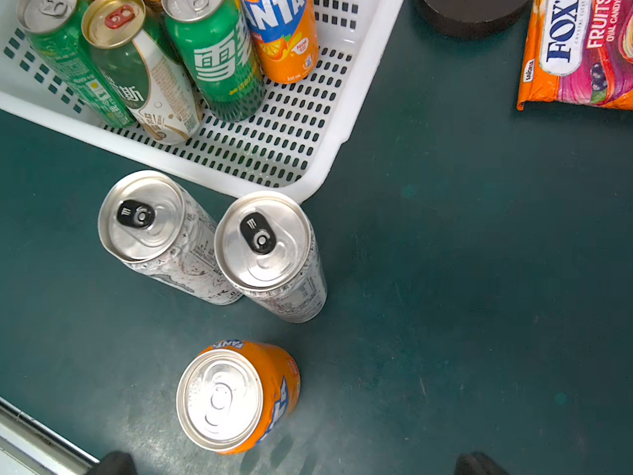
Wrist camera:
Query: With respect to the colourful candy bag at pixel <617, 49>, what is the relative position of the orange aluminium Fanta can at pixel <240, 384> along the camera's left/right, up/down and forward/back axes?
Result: Left by 12.9 inches, down by 10.0 inches and back by 4.0 inches.
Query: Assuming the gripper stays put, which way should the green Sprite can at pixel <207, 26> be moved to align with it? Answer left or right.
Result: Right.
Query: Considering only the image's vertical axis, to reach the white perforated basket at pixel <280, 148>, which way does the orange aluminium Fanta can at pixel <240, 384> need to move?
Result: Up.
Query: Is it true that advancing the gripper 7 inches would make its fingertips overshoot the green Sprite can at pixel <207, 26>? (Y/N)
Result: N.
